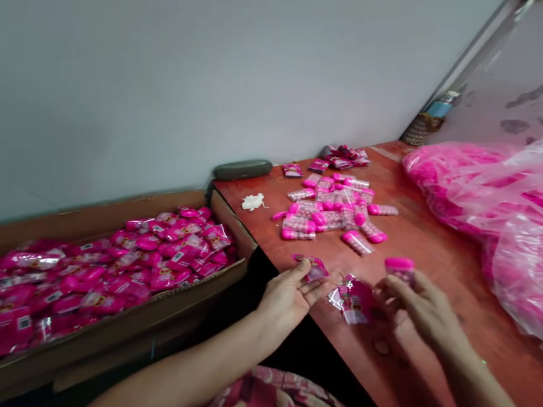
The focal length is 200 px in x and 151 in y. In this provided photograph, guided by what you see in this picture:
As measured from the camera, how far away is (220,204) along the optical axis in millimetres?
512

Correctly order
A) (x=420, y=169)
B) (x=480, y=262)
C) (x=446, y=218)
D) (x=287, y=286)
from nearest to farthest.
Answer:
1. (x=287, y=286)
2. (x=480, y=262)
3. (x=446, y=218)
4. (x=420, y=169)

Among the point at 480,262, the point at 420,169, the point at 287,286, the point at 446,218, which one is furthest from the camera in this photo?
the point at 420,169

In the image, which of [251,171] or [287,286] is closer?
[287,286]

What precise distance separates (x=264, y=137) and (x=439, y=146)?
0.837 metres

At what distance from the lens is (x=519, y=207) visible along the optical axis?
0.419 meters

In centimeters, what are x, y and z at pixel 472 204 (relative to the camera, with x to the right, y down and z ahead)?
(43.4, 0.2, 39.7)

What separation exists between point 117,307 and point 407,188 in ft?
2.624

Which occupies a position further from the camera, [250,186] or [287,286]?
[250,186]

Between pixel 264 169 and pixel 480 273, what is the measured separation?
57.8 centimetres

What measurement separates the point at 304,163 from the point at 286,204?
0.240 meters

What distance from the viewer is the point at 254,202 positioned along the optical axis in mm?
480

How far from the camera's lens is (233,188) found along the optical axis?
1.761ft

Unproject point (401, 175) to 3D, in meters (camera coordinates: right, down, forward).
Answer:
(0.433, -0.124, 0.632)

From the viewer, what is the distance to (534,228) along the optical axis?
333mm

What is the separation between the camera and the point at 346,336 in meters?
0.289

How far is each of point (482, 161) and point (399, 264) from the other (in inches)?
21.03

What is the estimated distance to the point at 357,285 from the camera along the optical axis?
34.5 centimetres

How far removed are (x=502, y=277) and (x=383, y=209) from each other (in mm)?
260

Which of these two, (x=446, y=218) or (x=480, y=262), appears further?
(x=446, y=218)

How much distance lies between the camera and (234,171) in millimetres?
523

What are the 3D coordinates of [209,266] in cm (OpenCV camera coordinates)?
(-14.6, 19.6, 47.4)

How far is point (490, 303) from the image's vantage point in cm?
33.8
